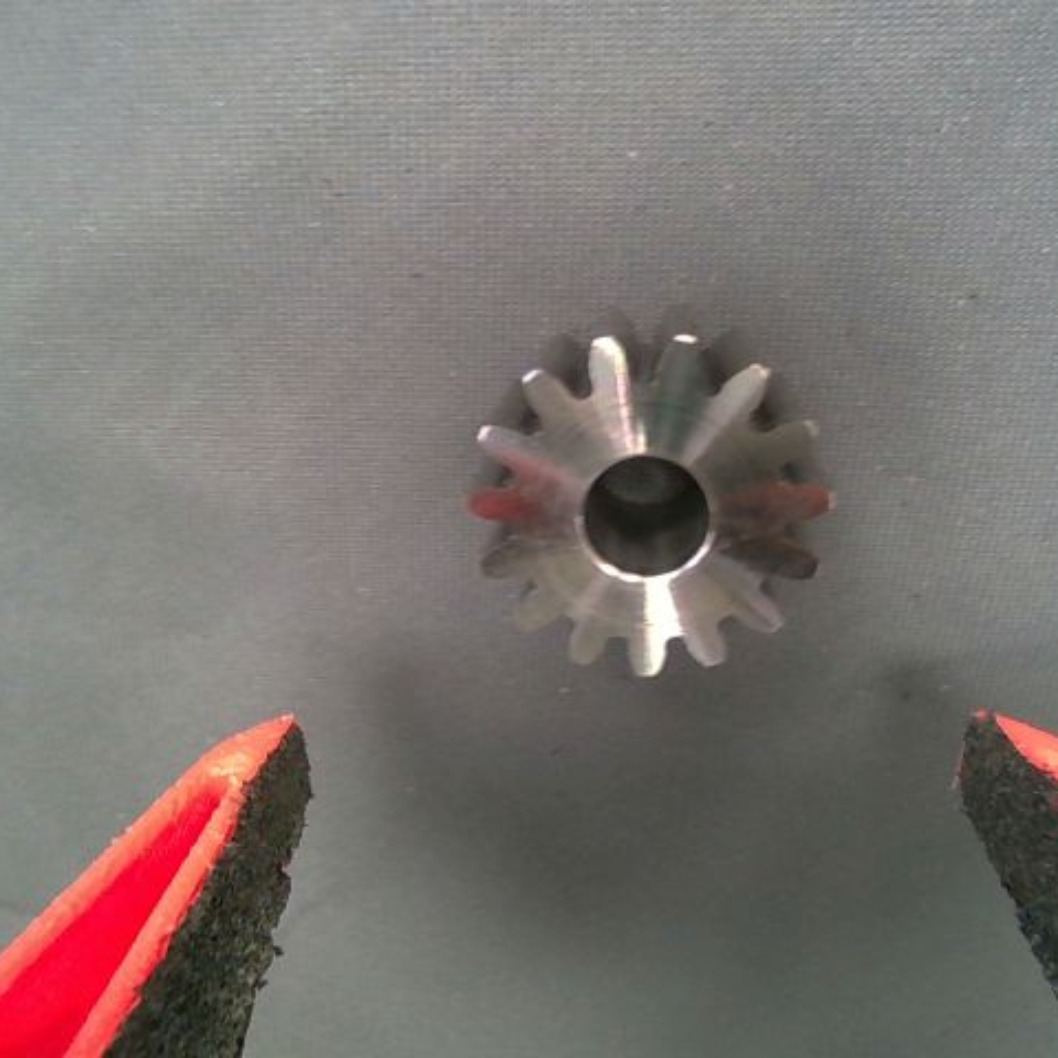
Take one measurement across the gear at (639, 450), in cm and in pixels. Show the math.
True span ≈ 3.7 cm
Edge pixels: (615, 338), (681, 637)
Span in the image = √((681 - 615)² + (637 - 338)²) = 306 px
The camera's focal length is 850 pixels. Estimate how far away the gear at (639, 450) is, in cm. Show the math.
Distance = focal length · true span / span in the image = 850 · 3.7 / 306 = 10.3 cm
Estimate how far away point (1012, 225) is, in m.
0.106
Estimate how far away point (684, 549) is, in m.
0.103
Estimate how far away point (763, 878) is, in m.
0.149
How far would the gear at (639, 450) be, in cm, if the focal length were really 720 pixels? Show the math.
Distance = focal length · true span / span in the image = 720 · 3.7 / 306 = 8.7 cm
